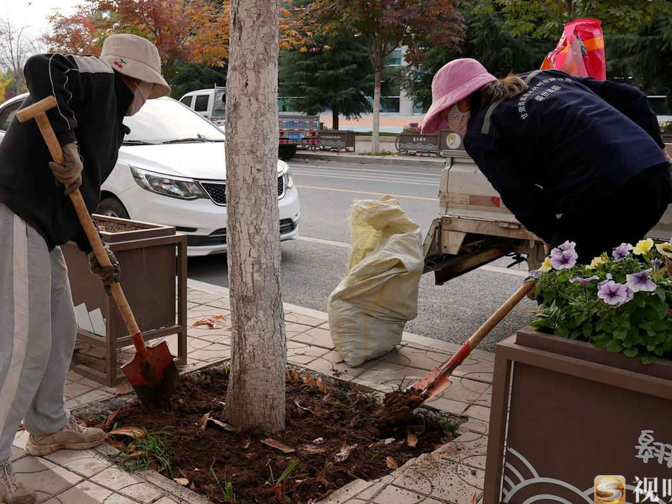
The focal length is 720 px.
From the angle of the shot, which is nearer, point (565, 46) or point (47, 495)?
point (47, 495)

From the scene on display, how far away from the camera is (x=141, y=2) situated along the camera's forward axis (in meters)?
22.7

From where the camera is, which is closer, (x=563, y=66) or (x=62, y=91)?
(x=62, y=91)

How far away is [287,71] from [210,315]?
26084 mm

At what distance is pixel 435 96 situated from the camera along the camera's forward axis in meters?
3.49

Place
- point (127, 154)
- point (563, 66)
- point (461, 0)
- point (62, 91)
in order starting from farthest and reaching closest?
point (461, 0) > point (127, 154) > point (563, 66) > point (62, 91)

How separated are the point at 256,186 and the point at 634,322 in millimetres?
1702

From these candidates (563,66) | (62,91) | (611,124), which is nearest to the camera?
(62,91)

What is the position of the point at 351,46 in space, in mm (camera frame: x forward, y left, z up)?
(29603, -616, 8384)

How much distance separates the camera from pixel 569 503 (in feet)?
7.19

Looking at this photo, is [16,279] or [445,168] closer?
[16,279]

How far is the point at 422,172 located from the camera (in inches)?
729

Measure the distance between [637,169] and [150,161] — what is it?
470 centimetres

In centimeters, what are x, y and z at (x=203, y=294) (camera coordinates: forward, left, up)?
(601, 113, -36)

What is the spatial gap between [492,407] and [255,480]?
1.18 m

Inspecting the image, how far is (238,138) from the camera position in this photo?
10.4ft

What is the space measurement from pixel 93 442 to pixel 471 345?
5.89ft

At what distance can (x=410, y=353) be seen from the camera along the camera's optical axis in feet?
15.5

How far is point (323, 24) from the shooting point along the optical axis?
2177 centimetres

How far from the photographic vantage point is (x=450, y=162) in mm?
5216

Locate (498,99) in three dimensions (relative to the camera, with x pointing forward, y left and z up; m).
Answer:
(3.33, -0.73, 0.69)

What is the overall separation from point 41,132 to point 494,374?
186cm

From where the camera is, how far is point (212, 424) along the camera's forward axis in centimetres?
344
